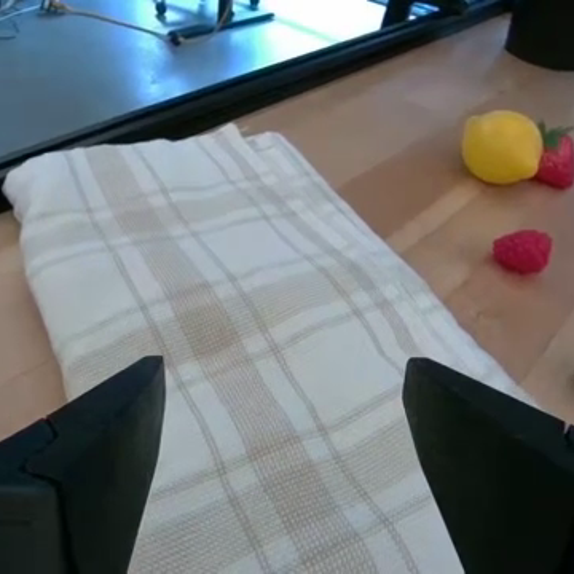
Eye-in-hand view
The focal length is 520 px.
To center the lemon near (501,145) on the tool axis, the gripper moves 16 cm to the right and 3 cm up.
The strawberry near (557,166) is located 32 cm from the end effector's fingertips.
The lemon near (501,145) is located 29 cm from the end effector's fingertips.
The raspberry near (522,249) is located 22 cm from the end effector's fingertips.
